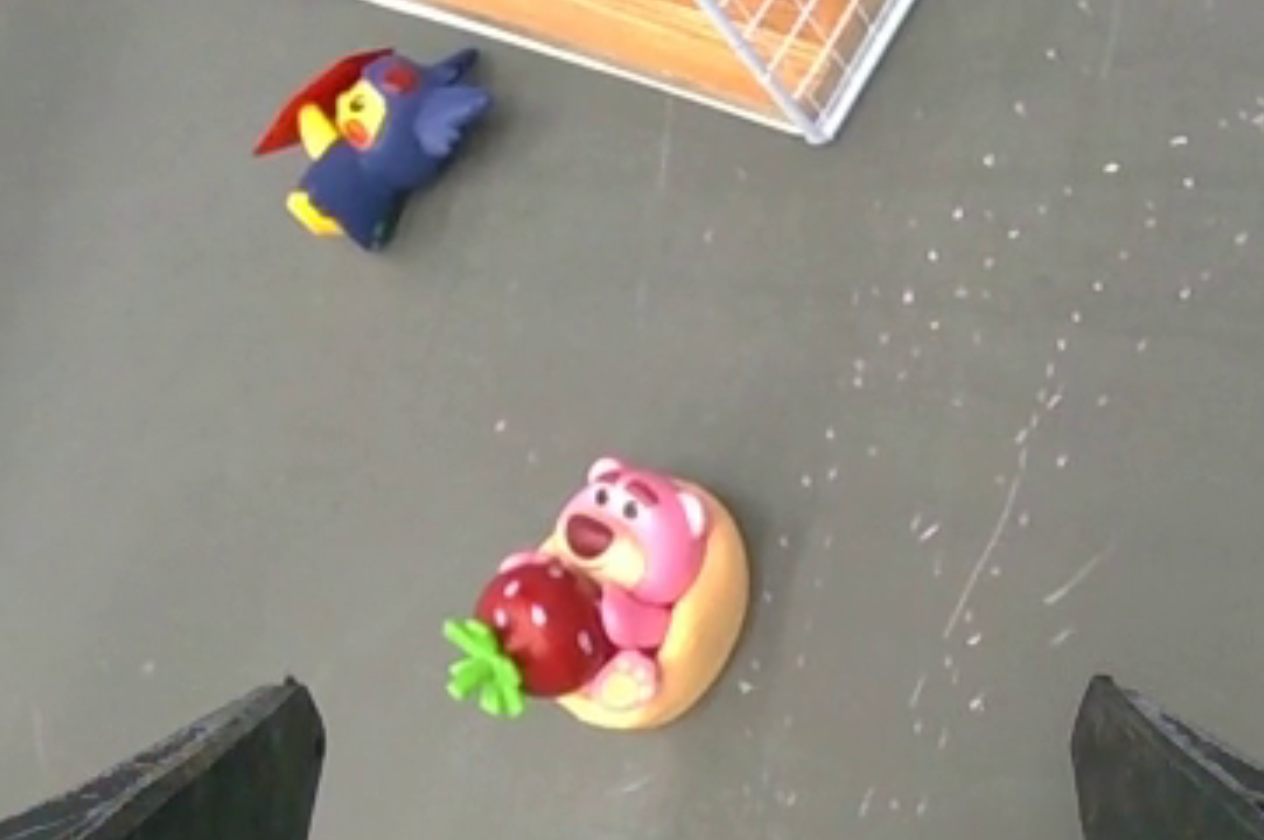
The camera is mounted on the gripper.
Question: How about the strawberry @ (537, 642), does it exceed 0.077 m across?
A. Yes
B. No
Answer: B. No

Question: Find the depth of the strawberry @ (537, 642).
A. 0.296 m
B. 0.141 m
Answer: A. 0.296 m

